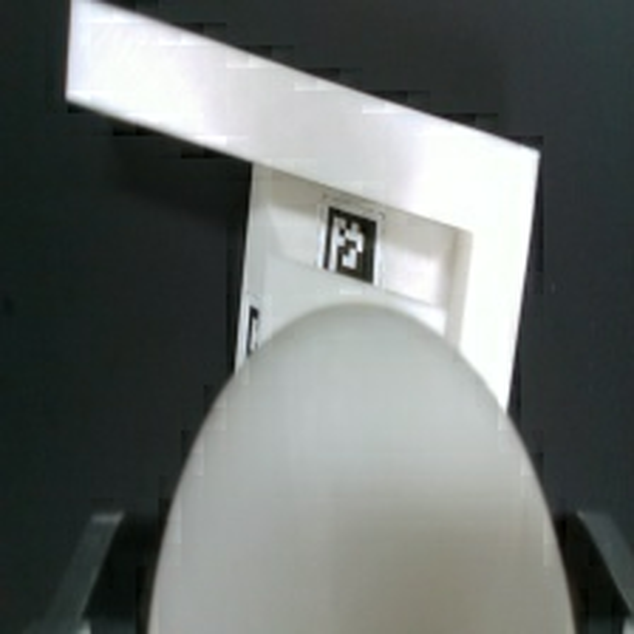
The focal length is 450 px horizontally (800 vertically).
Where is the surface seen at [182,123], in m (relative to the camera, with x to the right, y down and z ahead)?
(-0.050, -0.038, 0.161)

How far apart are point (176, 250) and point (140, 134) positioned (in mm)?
31

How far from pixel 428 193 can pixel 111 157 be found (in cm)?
13.3

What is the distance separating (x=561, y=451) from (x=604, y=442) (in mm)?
19

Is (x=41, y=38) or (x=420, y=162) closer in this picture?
(x=420, y=162)

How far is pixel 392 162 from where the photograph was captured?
6.42 inches

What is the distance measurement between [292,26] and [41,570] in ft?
0.590

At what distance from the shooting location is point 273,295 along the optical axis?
0.133m

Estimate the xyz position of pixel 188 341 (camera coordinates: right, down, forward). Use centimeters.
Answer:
(-5.9, 0.7, 19.8)

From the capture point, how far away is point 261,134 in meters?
0.161

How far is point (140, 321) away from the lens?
19.8cm

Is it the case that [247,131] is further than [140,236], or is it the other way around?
[140,236]

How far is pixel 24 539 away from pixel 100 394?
0.178ft

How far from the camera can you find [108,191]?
19.4 cm

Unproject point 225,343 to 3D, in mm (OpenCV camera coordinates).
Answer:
(-43, 8, 198)

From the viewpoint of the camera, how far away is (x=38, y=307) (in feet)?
0.650

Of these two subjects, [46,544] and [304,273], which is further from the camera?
[46,544]

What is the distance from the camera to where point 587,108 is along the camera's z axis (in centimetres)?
18.9

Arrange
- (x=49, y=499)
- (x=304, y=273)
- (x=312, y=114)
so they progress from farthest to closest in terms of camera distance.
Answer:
1. (x=49, y=499)
2. (x=312, y=114)
3. (x=304, y=273)

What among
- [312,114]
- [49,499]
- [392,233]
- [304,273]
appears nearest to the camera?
[304,273]

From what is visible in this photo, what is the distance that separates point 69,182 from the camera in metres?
0.194

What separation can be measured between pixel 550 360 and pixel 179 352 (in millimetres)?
163

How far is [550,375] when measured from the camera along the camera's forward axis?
197 mm
